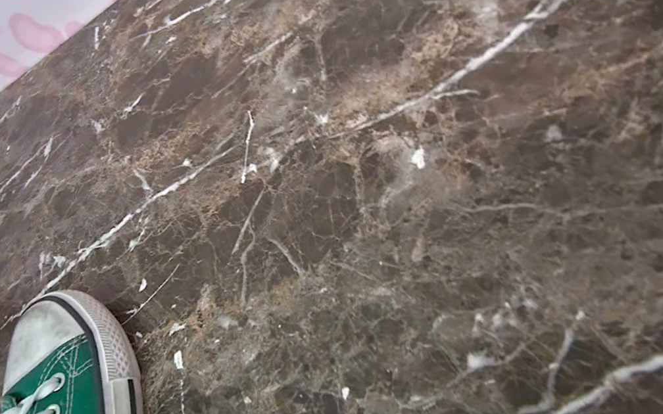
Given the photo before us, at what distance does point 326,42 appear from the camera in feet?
1.011

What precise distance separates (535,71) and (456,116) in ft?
0.144

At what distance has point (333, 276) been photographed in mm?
245

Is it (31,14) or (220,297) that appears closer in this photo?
(220,297)

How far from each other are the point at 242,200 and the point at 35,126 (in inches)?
14.28

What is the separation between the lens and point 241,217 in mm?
298

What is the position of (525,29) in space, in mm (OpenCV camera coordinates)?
(105, -89, 229)

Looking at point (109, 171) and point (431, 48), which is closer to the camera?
point (431, 48)

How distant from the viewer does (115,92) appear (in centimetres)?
44.7

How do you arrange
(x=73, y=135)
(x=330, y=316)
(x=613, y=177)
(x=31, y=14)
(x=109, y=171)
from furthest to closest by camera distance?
(x=31, y=14)
(x=73, y=135)
(x=109, y=171)
(x=330, y=316)
(x=613, y=177)

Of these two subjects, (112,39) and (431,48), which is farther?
(112,39)

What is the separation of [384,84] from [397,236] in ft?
0.305

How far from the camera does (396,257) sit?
228 millimetres

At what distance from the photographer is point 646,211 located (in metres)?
0.174

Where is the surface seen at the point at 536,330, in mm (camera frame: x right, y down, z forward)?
(87, 49, 183)

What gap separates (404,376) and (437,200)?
0.082 m

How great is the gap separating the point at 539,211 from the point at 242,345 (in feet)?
0.580

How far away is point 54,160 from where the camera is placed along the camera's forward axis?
1.537ft

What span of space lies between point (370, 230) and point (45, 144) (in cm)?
42.1

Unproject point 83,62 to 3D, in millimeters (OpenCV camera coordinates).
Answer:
(-279, -153, 511)

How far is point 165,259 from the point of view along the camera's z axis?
1.064 ft

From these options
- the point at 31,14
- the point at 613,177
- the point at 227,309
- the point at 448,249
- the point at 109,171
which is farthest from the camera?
the point at 31,14

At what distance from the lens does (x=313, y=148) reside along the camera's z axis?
283 millimetres
